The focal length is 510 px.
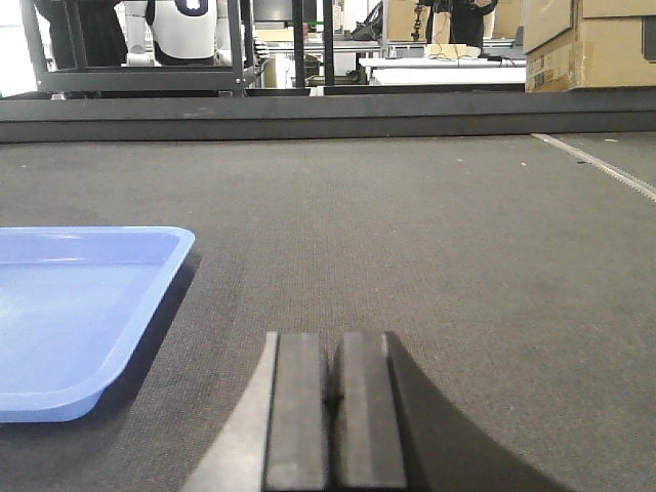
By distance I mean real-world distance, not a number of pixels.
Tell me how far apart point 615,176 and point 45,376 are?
717 mm

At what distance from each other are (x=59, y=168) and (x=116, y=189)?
0.178 m

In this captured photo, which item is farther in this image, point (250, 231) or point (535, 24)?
point (535, 24)

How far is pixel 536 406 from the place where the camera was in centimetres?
30.1

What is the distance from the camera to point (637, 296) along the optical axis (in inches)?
16.22

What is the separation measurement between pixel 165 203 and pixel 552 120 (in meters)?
0.717

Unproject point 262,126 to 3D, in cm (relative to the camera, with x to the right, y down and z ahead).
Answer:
(-12.4, -19.8, 97.9)

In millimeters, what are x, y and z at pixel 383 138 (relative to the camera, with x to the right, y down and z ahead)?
(107, -171, 959)

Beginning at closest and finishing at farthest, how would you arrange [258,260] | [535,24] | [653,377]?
1. [653,377]
2. [258,260]
3. [535,24]

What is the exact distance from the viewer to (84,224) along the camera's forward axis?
1.952ft

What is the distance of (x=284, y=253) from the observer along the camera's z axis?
51.3cm

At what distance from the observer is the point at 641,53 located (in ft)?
2.866

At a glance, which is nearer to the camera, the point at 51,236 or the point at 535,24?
the point at 51,236

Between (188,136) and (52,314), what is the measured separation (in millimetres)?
628

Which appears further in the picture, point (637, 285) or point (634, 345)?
point (637, 285)

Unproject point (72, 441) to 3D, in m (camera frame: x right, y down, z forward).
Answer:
(-0.142, 0.119, 0.285)

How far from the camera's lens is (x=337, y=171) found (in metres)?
0.781

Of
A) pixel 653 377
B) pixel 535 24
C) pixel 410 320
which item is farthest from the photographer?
pixel 535 24

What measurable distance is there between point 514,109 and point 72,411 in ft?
2.922

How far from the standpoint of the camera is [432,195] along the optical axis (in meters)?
0.668

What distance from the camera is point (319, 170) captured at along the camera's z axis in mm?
788

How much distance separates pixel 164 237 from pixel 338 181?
30.2 cm

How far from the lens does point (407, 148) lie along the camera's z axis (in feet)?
2.936
